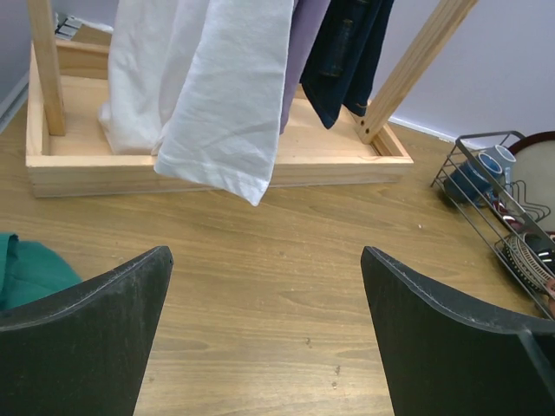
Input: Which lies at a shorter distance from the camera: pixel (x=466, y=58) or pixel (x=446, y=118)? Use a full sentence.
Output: Comparing pixel (x=466, y=58) with pixel (x=446, y=118), the nearer to the camera is pixel (x=466, y=58).
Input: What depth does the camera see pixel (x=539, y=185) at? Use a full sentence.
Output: The z-distance from the camera to pixel (x=539, y=185) is 63.1 cm.
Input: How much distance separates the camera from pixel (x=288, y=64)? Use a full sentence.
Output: In this image, the depth of pixel (x=288, y=64) is roughly 34.3 cm.
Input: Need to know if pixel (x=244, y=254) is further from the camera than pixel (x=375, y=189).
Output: no
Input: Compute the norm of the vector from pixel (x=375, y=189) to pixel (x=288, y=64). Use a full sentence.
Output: The distance separating pixel (x=375, y=189) and pixel (x=288, y=64) is roughly 32.7 cm.
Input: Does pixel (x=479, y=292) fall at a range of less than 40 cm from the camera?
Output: no
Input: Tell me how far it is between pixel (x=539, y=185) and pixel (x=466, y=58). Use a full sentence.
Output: A string stretched from pixel (x=539, y=185) to pixel (x=466, y=58) would measure 30.0 cm.
